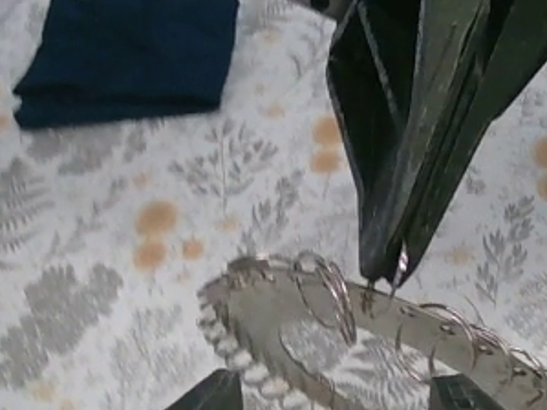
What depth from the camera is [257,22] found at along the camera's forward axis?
81.2cm

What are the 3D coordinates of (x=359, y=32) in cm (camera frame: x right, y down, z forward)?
(2.5, -5.0, 21.3)

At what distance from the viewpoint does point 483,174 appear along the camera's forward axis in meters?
0.607

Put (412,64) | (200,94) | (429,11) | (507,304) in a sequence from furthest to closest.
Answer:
(200,94)
(507,304)
(412,64)
(429,11)

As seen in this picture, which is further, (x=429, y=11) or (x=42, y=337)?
(x=42, y=337)

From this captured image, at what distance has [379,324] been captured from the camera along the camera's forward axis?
0.610 ft

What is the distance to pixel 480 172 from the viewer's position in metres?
0.608

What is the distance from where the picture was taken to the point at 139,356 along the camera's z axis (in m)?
0.565

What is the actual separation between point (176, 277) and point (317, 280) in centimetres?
43.5

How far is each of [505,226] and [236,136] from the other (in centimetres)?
27.3

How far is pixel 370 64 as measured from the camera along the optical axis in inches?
8.50

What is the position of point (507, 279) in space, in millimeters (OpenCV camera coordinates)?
(181, 57, 534)

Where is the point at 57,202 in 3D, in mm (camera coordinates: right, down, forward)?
(-201, 0, 698)

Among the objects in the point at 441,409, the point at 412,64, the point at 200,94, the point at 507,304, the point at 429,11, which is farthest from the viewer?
the point at 200,94

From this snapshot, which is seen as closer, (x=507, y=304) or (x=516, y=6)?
(x=516, y=6)

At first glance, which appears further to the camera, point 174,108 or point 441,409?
point 174,108

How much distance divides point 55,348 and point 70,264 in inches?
3.35

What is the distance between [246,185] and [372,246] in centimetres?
48.6

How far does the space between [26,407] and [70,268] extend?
0.132 m

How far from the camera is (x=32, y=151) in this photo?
0.754 meters

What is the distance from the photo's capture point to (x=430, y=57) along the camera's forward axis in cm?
16.8

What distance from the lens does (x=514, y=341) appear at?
499 millimetres

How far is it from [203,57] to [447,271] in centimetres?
34.9
